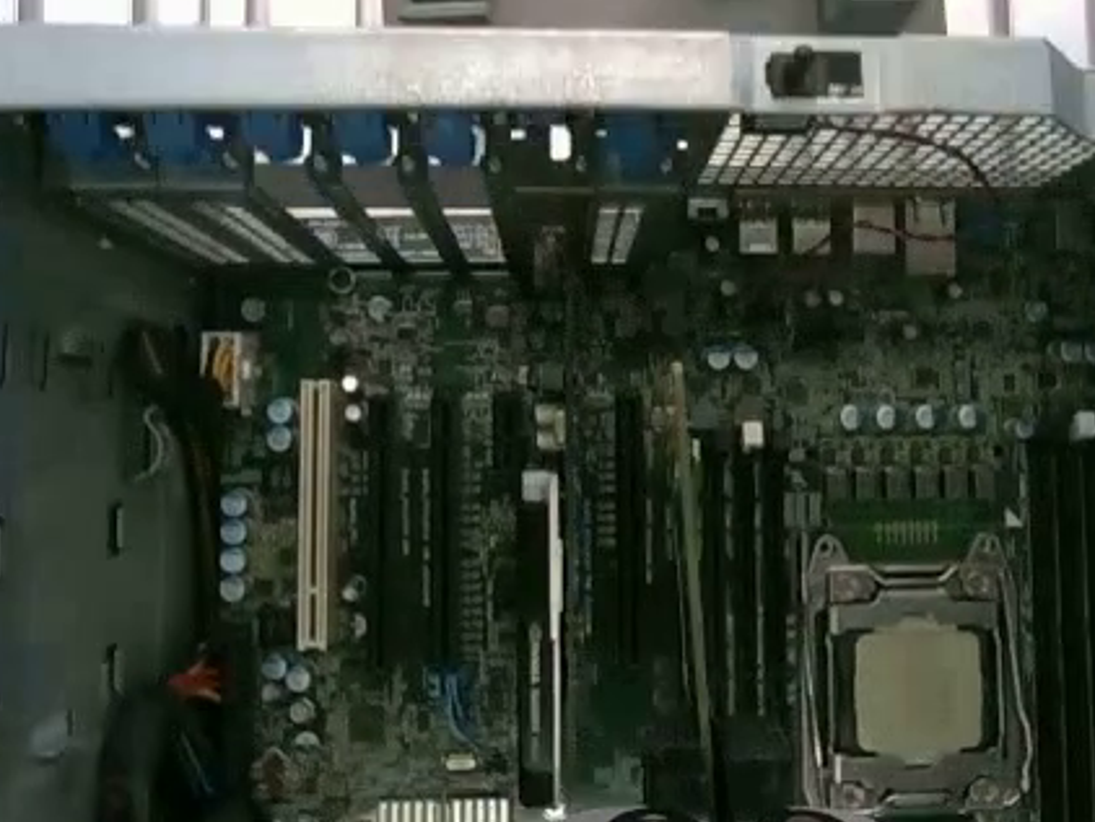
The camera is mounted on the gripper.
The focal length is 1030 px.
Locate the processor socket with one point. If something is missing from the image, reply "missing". (x=919, y=675)
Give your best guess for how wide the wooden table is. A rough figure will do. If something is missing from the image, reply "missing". missing
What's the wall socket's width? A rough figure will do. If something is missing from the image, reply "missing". missing
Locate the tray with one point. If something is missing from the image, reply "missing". missing
